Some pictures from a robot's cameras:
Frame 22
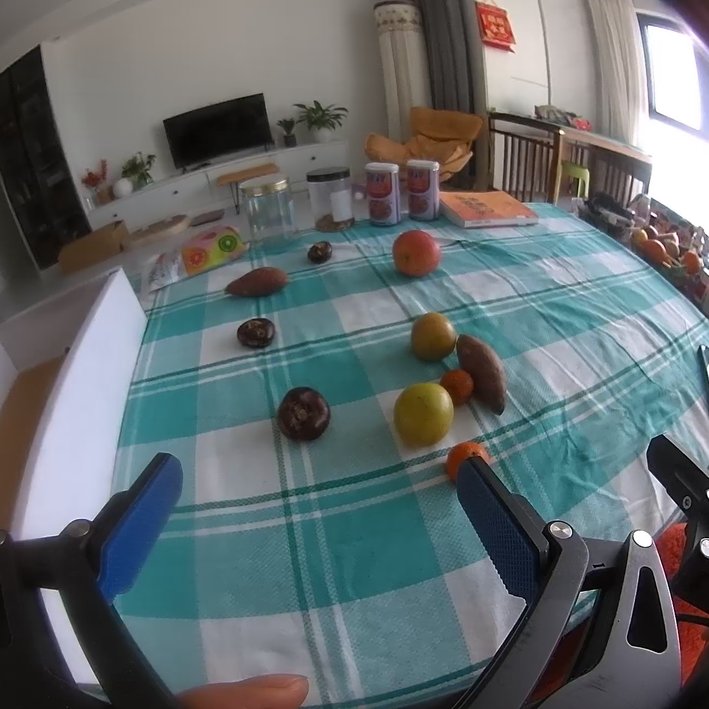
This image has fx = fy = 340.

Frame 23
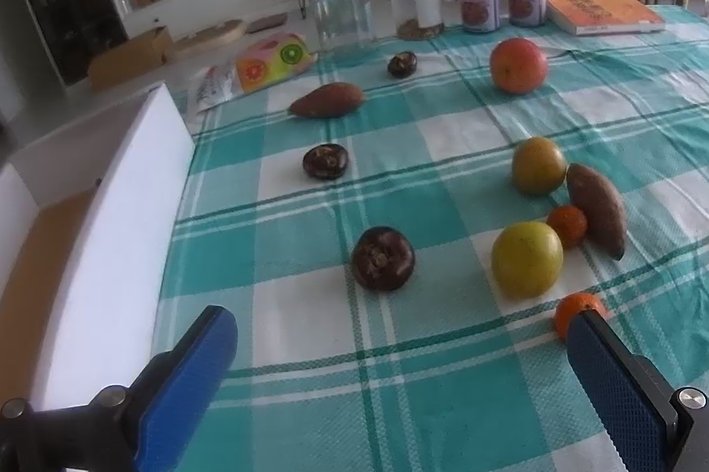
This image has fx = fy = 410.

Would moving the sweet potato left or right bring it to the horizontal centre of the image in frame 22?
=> left
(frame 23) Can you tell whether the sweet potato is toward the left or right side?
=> right
